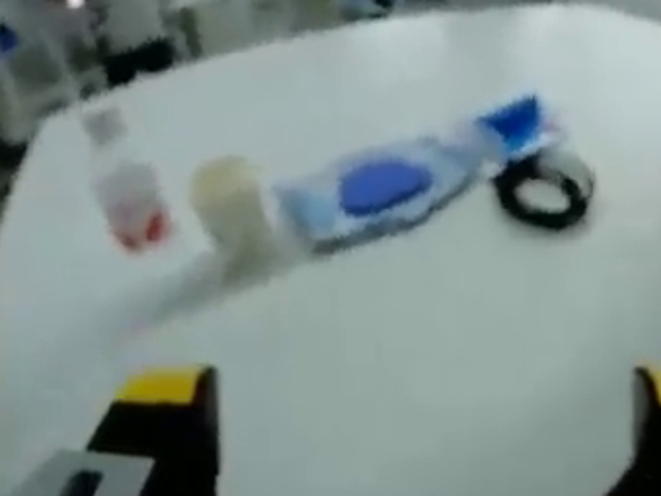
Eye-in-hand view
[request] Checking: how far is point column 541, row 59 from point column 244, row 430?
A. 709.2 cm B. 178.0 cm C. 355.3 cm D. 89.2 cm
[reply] D. 89.2 cm
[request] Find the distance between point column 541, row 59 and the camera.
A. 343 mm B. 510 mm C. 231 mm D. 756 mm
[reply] D. 756 mm
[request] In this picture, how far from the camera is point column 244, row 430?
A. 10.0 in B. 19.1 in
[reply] A. 10.0 in
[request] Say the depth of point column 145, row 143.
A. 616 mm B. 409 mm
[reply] A. 616 mm
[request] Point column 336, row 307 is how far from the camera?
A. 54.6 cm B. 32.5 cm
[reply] B. 32.5 cm
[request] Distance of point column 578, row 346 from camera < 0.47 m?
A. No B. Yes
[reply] B. Yes
